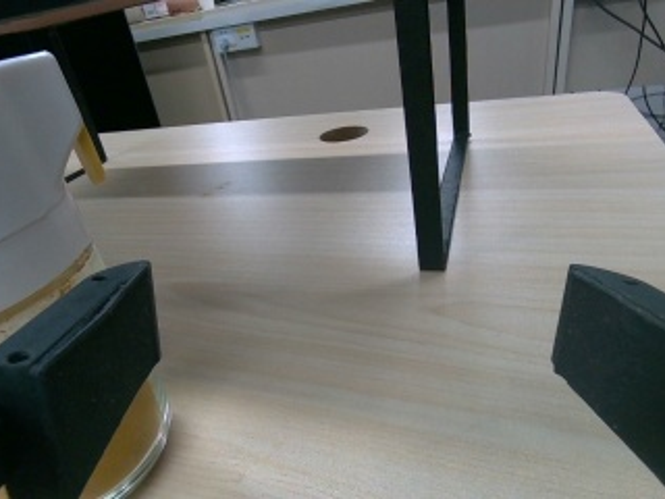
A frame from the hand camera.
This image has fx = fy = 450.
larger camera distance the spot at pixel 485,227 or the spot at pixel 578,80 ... The spot at pixel 578,80
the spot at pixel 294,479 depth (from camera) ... 7.0 inches
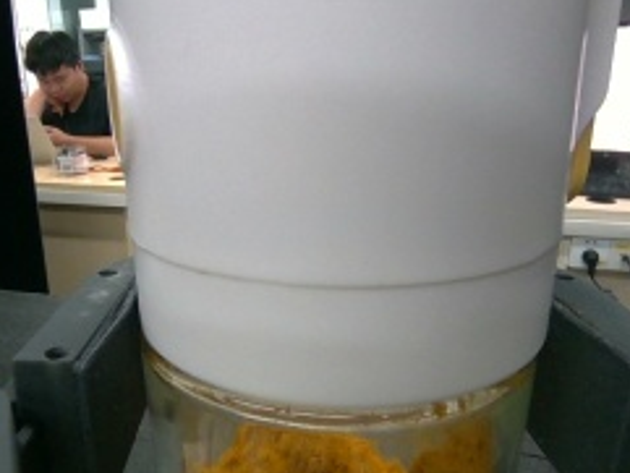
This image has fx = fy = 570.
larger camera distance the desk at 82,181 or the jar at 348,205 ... The desk
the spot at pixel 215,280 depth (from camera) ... 2.4 inches
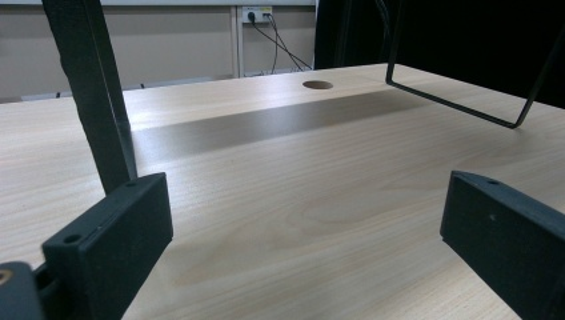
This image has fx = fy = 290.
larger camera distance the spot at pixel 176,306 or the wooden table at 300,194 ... The wooden table at 300,194
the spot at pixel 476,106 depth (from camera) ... 19.5 inches
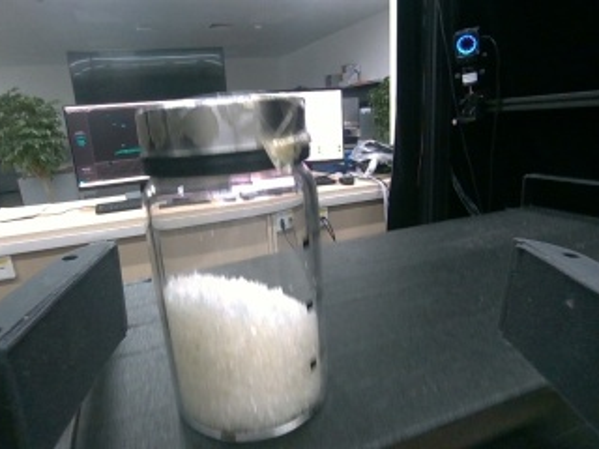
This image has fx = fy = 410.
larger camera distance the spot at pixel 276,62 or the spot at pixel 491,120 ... The spot at pixel 276,62
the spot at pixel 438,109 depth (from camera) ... 48.6 inches
